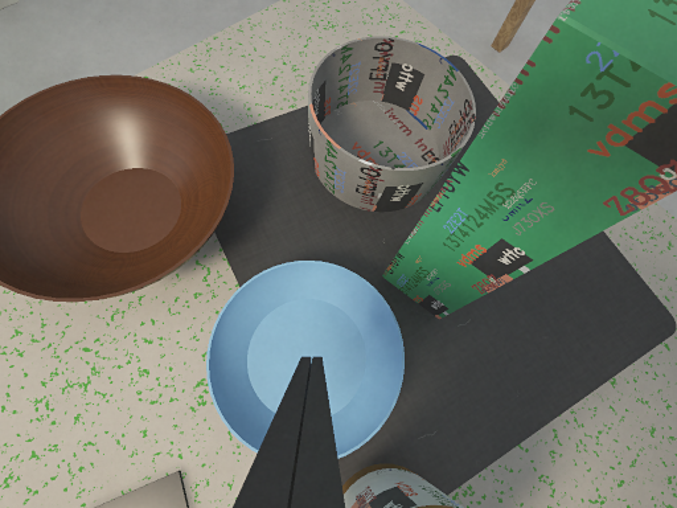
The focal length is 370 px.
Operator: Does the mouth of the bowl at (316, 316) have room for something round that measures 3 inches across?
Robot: yes
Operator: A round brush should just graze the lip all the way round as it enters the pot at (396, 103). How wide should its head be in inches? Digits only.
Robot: 4
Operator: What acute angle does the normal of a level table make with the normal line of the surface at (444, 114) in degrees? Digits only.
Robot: 87
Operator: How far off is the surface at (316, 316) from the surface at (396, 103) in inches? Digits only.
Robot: 7
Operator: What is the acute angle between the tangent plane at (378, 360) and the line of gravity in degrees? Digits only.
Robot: 44
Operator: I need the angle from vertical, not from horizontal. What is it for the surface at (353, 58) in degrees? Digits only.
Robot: 1
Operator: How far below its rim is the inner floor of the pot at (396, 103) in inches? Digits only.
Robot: 2
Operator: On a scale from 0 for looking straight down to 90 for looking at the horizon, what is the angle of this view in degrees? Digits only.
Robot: 21
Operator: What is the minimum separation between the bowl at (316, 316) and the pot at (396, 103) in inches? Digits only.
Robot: 2
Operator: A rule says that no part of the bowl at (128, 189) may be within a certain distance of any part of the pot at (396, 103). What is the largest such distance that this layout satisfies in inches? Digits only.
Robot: 2
